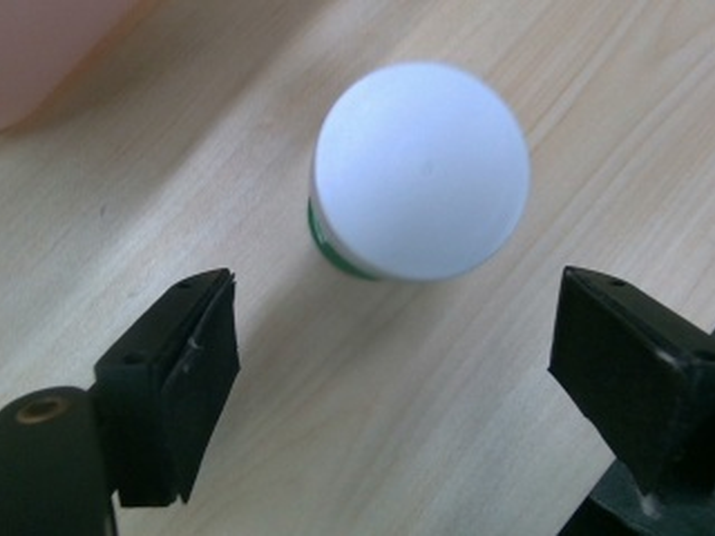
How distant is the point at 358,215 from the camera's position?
0.280 ft

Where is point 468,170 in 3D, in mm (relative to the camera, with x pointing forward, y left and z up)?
(88, -20, 17)

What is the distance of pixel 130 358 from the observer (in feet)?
0.217

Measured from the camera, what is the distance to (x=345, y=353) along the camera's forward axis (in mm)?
139

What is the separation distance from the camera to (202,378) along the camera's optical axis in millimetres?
81

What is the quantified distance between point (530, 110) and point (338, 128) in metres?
0.089

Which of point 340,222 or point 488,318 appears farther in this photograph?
point 488,318

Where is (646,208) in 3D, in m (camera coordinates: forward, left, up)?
(0.154, -0.092, 0.019)

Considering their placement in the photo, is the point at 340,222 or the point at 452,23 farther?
the point at 452,23

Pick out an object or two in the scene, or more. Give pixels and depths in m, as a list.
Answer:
- small bottle (418,170): 0.086 m

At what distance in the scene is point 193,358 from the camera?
7.7 cm

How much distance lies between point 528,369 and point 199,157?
114 millimetres

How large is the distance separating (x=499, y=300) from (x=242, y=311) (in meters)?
0.076

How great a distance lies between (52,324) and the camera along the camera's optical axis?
127 millimetres

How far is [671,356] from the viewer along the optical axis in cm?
6.8

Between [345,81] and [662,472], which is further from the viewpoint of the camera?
[345,81]

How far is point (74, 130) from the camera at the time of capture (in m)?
0.130

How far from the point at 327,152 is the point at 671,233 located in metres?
0.127
